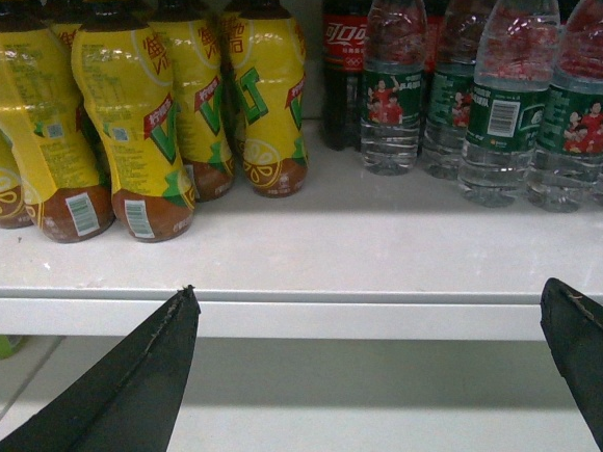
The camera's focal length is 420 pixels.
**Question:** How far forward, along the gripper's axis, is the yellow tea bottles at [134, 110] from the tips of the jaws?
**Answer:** About 0.217 meters

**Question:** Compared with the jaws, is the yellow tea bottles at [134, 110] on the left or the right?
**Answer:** Left

